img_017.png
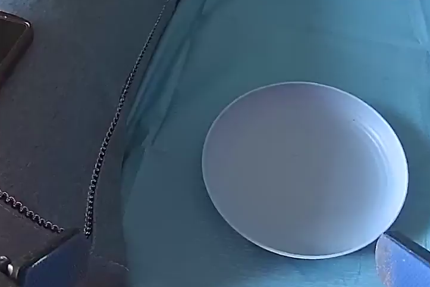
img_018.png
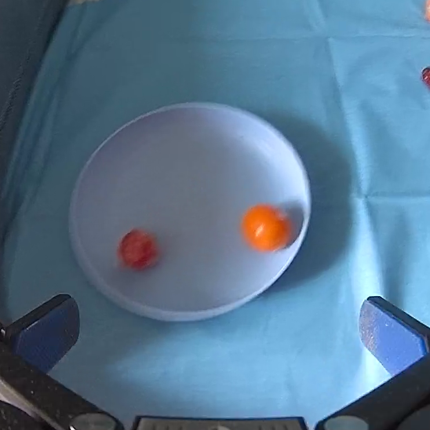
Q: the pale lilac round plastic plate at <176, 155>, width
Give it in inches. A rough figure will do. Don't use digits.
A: eight inches
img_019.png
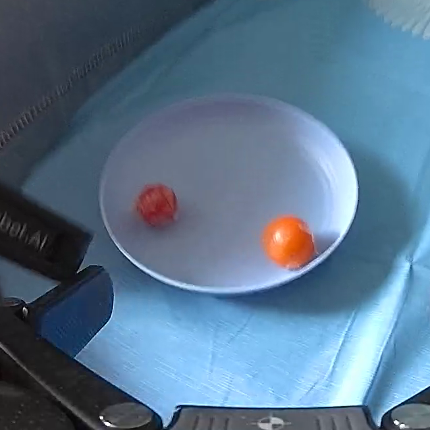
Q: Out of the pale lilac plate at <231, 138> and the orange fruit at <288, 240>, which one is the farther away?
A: the pale lilac plate
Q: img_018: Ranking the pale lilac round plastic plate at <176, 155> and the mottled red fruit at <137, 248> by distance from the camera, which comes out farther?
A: the pale lilac round plastic plate
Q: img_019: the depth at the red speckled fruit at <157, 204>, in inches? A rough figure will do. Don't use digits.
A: fourteen inches
